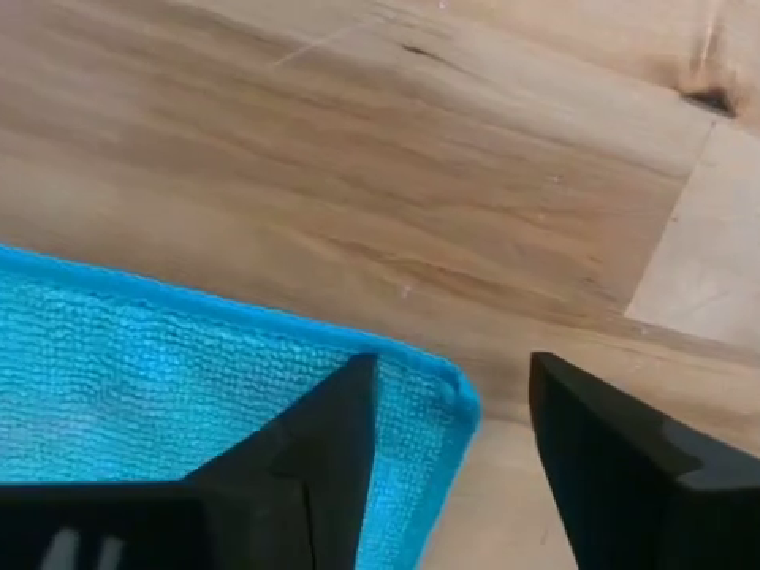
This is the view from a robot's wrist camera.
Left or right: which way must the jaws travel to line up with the turquoise towel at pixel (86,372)?
Options: left | right
Answer:
left
